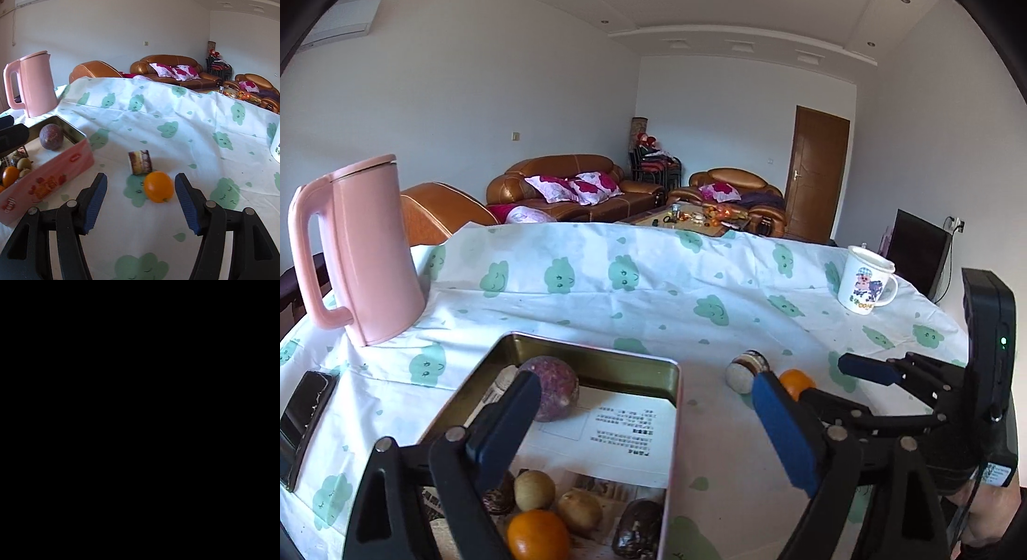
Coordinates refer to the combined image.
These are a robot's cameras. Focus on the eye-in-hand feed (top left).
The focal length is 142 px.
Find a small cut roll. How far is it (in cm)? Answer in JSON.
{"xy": [140, 161], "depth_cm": 18.5}
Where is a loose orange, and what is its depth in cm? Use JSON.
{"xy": [158, 189], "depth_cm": 15.1}
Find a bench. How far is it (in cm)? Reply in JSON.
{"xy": [196, 128], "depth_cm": 28.8}
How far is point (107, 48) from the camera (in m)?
2.11
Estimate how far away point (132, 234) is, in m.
0.13
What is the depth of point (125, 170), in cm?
20.6
